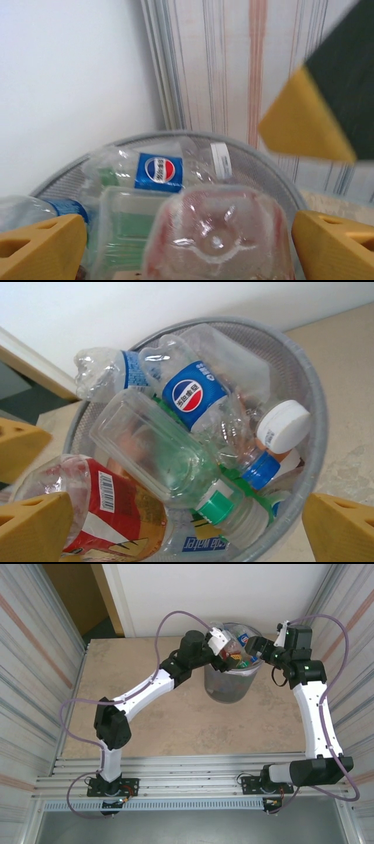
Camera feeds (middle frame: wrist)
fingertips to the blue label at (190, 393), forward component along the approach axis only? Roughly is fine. 0.11 meters or so.
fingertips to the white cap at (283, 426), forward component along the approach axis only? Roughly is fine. 0.08 meters or so.
